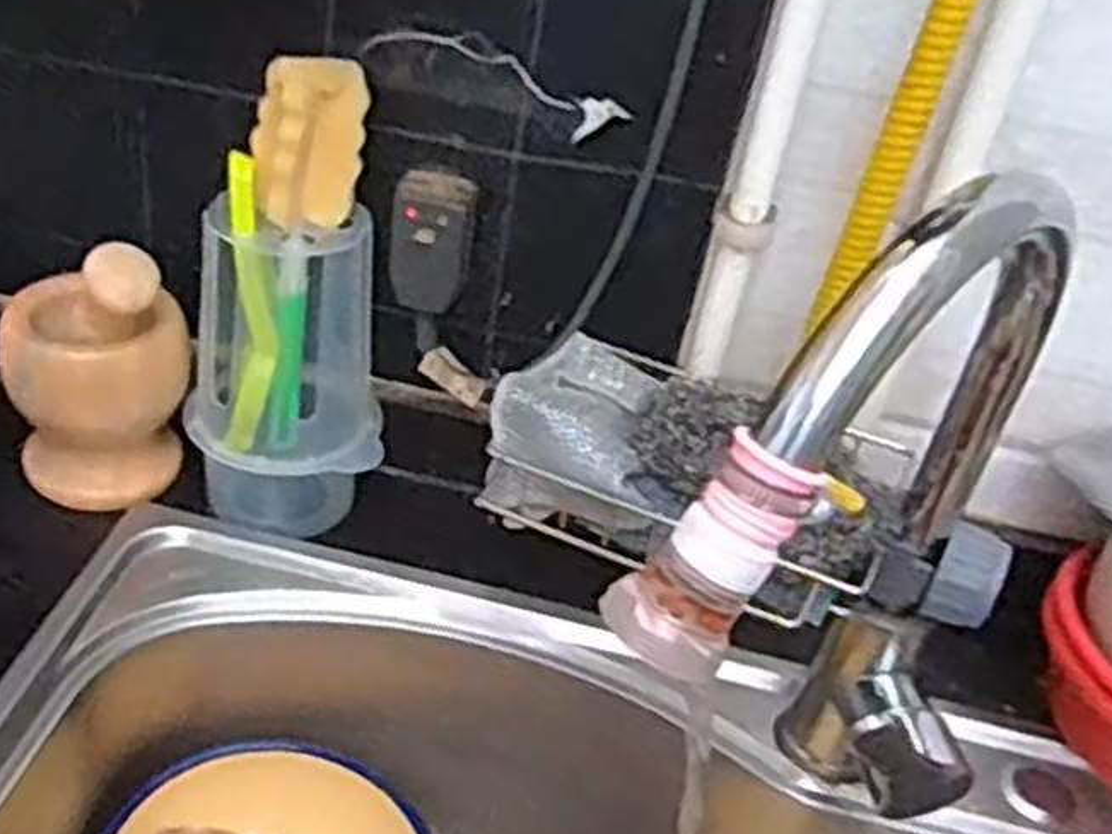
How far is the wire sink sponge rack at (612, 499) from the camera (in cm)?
56.0
